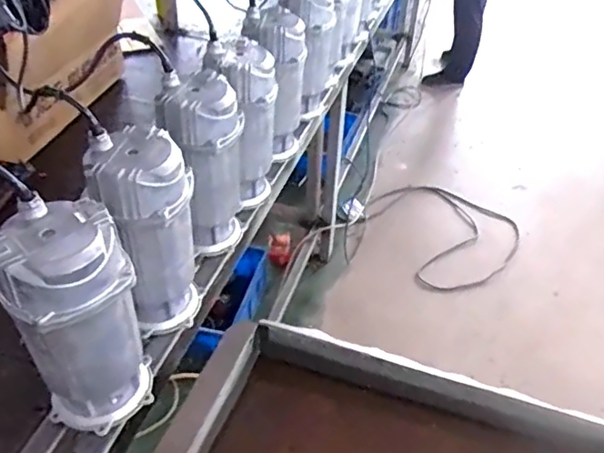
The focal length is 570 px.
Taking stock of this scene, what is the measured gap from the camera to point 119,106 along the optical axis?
1.468 m

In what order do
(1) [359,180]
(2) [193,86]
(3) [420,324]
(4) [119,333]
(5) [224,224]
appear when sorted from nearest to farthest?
1. (4) [119,333]
2. (2) [193,86]
3. (5) [224,224]
4. (3) [420,324]
5. (1) [359,180]

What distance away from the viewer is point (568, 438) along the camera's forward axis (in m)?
0.827

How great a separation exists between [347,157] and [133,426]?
72.66 inches

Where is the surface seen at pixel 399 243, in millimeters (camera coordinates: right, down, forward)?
(396, 68, 2266)

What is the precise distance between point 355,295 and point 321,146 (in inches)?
22.56

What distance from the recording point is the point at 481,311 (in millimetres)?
2027

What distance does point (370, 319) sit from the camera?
2061 millimetres

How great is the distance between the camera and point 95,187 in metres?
0.712

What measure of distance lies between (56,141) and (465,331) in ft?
4.673

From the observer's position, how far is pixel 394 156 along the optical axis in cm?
281.2

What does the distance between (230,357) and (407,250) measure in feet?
4.875

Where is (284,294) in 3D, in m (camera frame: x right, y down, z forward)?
(-0.056, 0.223, 1.870)

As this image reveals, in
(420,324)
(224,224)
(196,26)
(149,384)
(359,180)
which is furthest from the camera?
(359,180)

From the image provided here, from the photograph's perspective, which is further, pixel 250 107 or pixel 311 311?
pixel 311 311

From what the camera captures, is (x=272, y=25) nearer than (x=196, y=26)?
Yes

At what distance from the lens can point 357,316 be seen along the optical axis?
2.069m

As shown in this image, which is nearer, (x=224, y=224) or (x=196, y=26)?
(x=224, y=224)

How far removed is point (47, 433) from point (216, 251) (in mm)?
396

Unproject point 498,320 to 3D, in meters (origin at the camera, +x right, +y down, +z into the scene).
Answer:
(0.710, 0.339, 1.991)

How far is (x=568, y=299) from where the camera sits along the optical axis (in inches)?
84.28

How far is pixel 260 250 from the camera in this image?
2.097 meters

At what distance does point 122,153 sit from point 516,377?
1.541m
